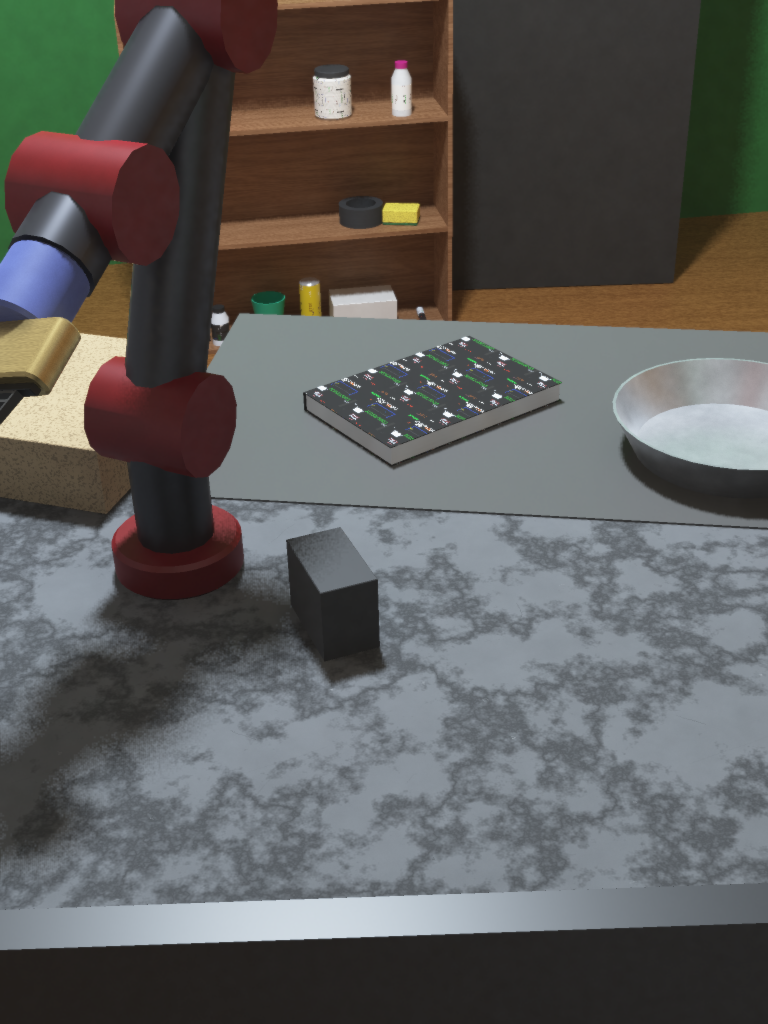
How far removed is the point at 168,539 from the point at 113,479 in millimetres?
160

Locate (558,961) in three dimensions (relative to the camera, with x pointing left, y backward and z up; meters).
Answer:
(-0.069, -0.520, -0.178)

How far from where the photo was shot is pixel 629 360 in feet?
4.962

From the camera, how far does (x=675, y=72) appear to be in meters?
3.374

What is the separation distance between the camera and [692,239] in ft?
13.032

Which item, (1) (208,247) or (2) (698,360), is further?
(2) (698,360)

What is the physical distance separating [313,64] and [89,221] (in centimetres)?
243.9

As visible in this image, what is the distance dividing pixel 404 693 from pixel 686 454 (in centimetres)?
45.7

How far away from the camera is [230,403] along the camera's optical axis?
1.106 metres

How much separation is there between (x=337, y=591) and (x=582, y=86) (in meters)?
2.686

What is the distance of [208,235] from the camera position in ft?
3.439

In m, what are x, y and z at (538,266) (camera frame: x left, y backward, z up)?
(-0.428, -3.643, 0.681)

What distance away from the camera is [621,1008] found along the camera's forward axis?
0.537 m

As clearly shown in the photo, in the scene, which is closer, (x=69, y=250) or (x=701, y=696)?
(x=69, y=250)

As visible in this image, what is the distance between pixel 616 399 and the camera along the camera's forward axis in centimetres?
133.3

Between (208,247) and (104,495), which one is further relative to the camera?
(104,495)

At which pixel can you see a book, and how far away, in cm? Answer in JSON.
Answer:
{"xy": [431, 399], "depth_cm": 139.2}

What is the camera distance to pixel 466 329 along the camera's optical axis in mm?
1597
